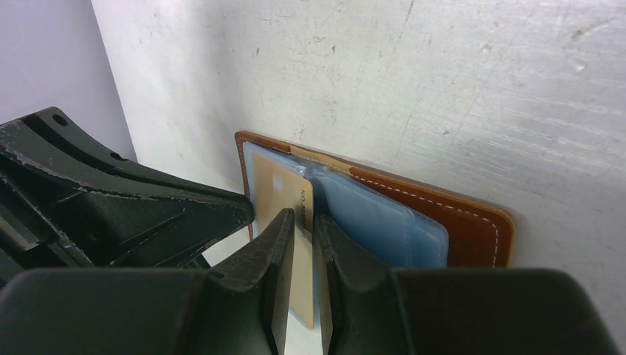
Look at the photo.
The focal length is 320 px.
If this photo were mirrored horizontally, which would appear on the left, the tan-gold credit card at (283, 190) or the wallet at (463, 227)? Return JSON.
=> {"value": "the wallet"}
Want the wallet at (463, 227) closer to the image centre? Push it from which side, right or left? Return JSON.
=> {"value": "right"}
